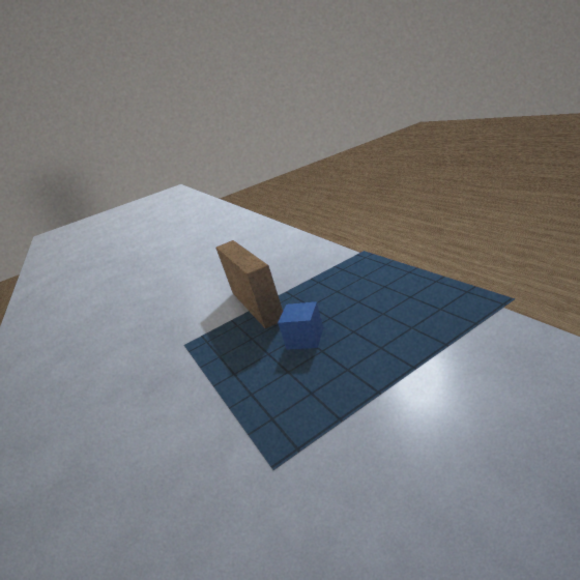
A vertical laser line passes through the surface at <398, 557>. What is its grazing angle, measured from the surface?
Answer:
90 degrees
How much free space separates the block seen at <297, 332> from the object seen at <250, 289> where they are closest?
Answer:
3.1 centimeters
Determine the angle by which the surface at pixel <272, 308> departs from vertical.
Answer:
0 degrees
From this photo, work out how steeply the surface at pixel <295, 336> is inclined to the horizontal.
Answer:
90 degrees
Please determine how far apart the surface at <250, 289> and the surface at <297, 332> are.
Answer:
9.2 centimeters
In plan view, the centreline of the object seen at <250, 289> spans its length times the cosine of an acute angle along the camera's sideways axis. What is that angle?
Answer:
64 degrees
